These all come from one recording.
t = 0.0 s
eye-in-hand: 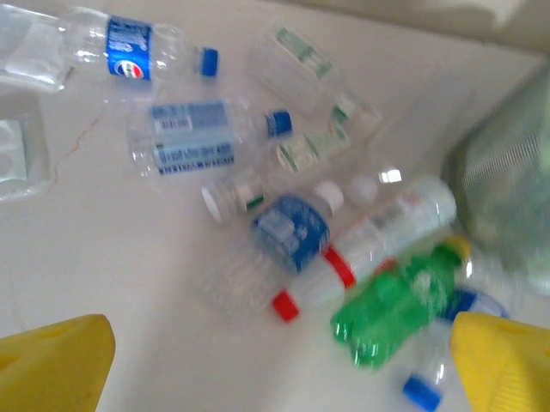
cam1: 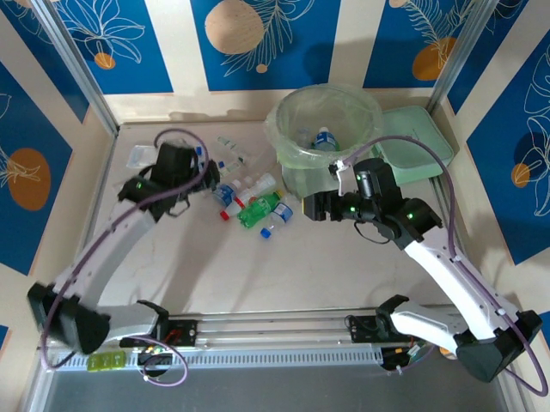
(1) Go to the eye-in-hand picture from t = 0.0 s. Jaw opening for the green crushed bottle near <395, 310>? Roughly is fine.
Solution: Looks like 56 millimeters.
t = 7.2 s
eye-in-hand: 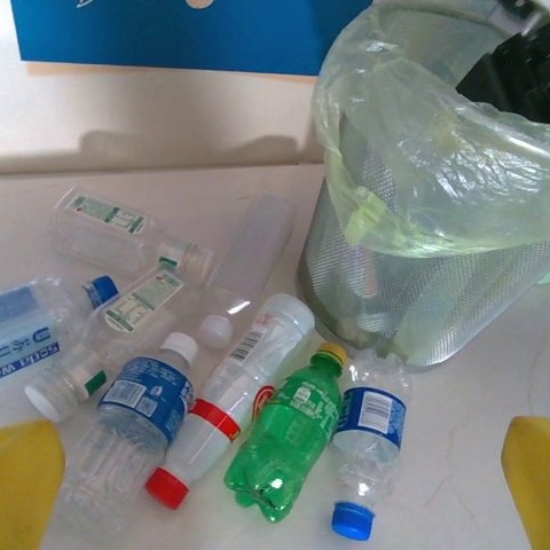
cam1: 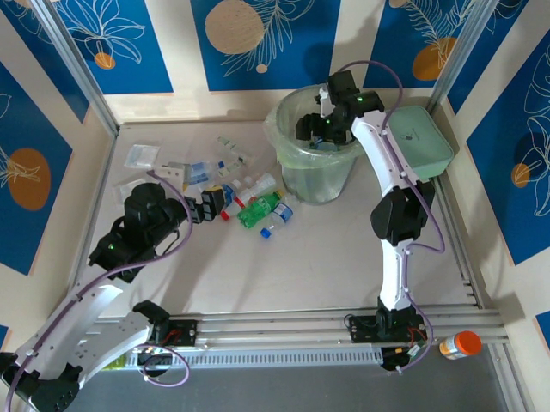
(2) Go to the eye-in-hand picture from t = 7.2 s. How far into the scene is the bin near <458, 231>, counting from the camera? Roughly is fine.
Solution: The depth is 307 millimeters.
